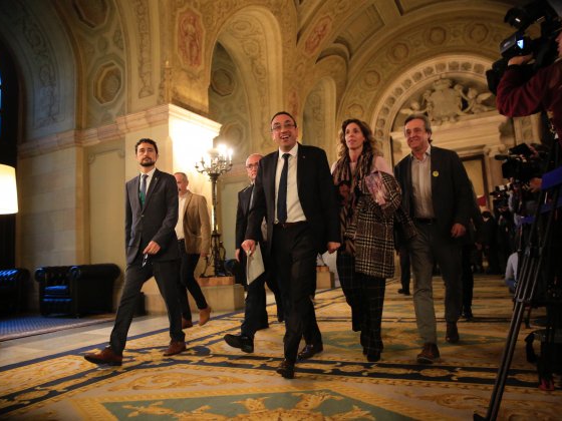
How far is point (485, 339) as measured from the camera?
3239 mm

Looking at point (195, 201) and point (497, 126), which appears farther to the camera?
point (497, 126)

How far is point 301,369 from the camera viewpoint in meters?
2.68

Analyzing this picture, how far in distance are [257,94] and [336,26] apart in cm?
315

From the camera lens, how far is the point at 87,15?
7.77 m

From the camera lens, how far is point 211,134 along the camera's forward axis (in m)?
7.31

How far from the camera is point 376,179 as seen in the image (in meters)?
2.70

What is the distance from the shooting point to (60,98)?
8.14m

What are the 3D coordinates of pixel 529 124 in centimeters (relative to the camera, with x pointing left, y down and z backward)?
(-766, -265, -1234)

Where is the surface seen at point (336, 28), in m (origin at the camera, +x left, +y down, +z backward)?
(-1.53, -5.00, -11.12)

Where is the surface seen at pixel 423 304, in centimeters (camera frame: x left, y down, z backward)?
(-100, 66, -283)

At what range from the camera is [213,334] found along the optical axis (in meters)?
4.22

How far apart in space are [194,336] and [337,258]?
2.03 m

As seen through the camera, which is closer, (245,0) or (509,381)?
(509,381)

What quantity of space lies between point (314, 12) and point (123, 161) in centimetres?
607

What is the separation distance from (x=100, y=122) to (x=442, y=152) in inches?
263

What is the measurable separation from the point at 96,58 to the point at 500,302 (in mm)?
8090

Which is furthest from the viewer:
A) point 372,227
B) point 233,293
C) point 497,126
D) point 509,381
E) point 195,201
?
point 497,126

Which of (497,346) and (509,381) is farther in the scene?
(497,346)

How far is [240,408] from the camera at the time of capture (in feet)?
6.58

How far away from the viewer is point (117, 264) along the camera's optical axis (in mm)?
7242

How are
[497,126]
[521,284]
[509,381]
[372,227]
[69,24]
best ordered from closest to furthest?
[521,284] < [509,381] < [372,227] < [69,24] < [497,126]

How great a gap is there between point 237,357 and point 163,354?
2.31 feet
